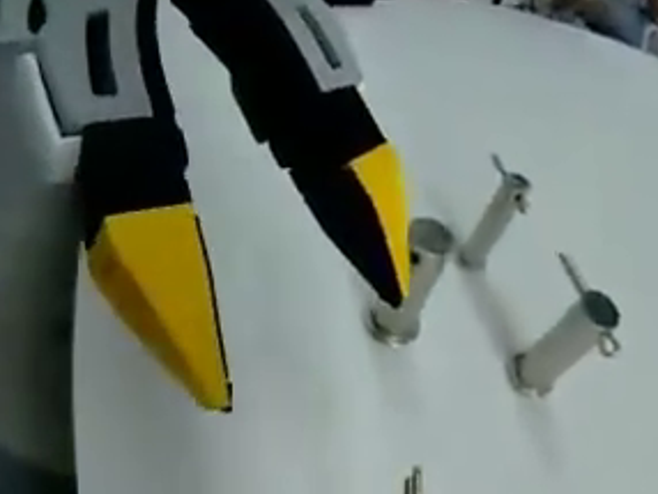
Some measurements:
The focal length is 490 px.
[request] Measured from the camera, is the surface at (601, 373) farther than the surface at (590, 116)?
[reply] no
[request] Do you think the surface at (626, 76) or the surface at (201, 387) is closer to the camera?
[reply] the surface at (201, 387)
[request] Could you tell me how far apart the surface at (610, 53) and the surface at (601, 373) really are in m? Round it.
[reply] ~0.57 meters
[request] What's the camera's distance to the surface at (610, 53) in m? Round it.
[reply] ~0.58 meters
